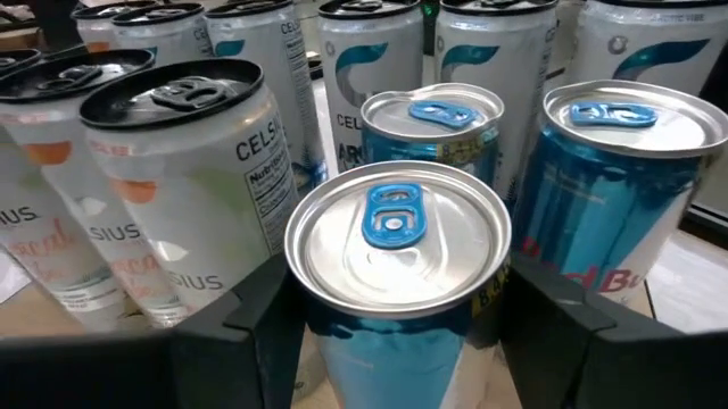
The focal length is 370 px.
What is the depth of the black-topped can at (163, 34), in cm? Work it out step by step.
Physical size ≈ 5.1 cm
Endpoints: (119, 42), (206, 27)
Size in pixels = √((206 − 119)² + (42 − 27)²) = 88 px
Depth = focal length × physical size ÷ size in pixels = 370 × 5.1 ÷ 88 = 21.4 cm
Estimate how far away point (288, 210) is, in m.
0.123
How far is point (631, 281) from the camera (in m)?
0.139
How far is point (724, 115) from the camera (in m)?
0.115
